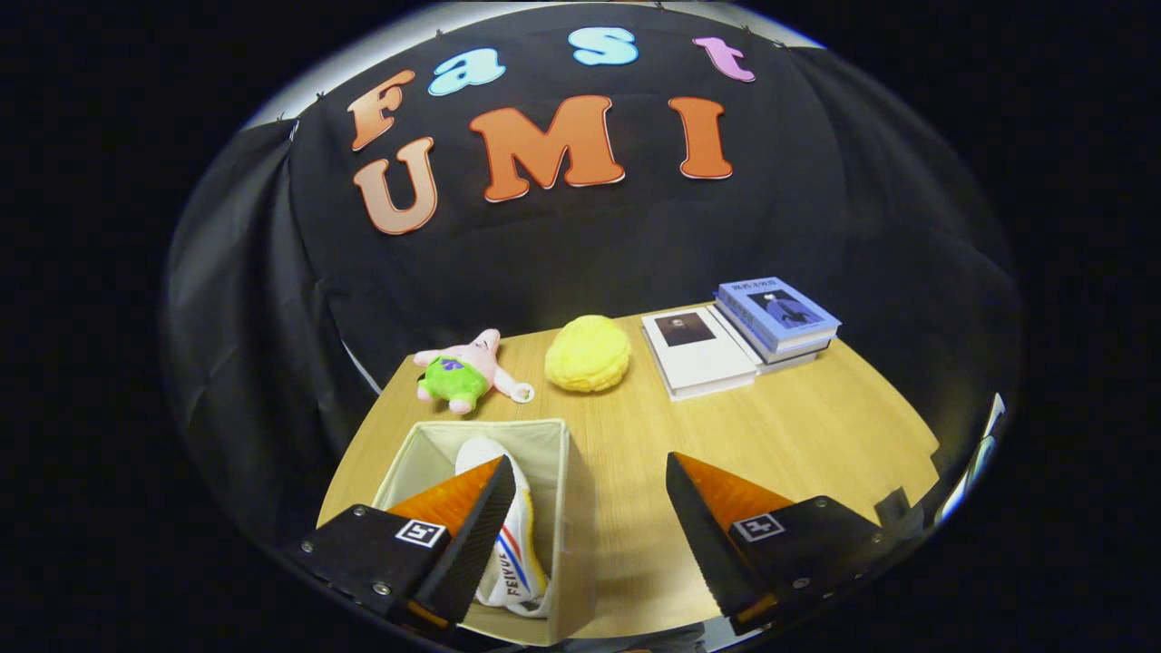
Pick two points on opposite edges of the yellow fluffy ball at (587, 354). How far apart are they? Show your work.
Actual size ~ 14.7 cm
Opposite edges: (545, 354), (630, 354)
Size in the image = 630 - 545 = 85 px
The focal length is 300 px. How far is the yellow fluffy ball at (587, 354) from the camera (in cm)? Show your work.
Depth = focal length * actual size / size in the image = 300 * 14.7 / 85 = 51.9 cm
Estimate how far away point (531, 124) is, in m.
0.544
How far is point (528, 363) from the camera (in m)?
0.659
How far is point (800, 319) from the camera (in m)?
0.454
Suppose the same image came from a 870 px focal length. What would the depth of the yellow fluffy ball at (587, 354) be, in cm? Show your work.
Depth = focal length * actual size / size in the image = 870 * 14.7 / 85 = 150.5 cm
